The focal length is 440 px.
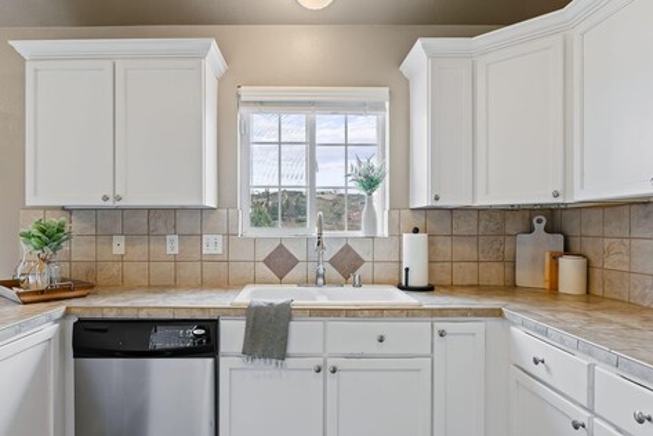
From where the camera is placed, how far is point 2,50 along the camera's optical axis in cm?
242

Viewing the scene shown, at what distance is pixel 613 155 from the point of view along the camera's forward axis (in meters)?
1.74

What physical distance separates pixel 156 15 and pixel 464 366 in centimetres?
239

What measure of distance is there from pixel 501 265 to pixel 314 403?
1.38m

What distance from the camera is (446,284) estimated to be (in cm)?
254

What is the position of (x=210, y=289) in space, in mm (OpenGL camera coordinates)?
(-626, -383, -2323)

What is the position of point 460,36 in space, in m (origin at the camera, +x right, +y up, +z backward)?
(0.76, 1.03, -2.60)

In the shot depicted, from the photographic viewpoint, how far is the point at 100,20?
2435 mm

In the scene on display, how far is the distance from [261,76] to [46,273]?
1.52 m

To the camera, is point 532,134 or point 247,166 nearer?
point 532,134

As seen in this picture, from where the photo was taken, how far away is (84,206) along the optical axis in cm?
212

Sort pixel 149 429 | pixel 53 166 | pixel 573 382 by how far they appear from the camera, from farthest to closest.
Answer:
1. pixel 53 166
2. pixel 149 429
3. pixel 573 382

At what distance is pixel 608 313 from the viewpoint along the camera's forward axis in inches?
70.7

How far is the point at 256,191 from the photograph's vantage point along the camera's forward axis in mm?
2599

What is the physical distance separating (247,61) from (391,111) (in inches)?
34.3

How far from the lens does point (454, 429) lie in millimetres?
1871

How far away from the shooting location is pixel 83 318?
1789 millimetres

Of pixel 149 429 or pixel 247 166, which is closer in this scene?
pixel 149 429

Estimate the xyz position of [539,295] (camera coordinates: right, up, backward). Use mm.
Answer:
(1029, -382, -2212)

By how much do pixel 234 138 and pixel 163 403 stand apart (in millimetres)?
1442

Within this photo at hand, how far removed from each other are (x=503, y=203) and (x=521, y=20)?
45.5 inches

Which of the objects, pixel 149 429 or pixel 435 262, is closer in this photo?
pixel 149 429

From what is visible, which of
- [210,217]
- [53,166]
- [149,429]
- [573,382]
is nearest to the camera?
[573,382]
